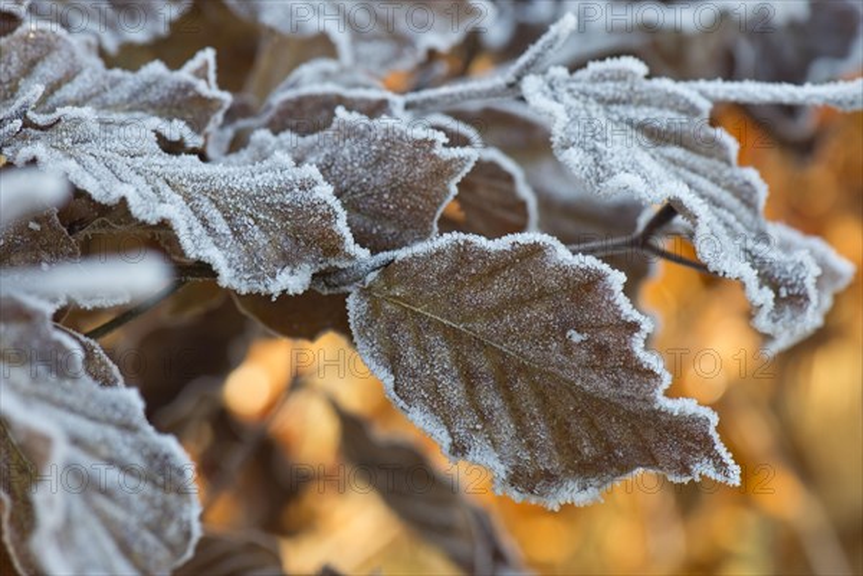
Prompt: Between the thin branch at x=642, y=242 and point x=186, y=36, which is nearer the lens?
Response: thin branch at x=642, y=242

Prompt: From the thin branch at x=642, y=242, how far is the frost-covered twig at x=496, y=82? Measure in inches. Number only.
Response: 1.5

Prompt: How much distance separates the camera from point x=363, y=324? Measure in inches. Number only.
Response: 9.0

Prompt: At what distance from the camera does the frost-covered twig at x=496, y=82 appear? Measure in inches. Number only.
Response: 10.1

